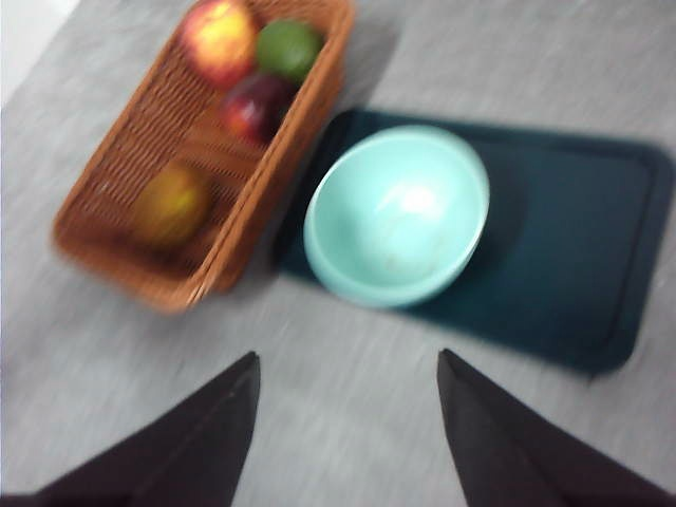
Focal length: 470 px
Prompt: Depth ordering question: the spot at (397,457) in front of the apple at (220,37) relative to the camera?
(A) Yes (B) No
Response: A

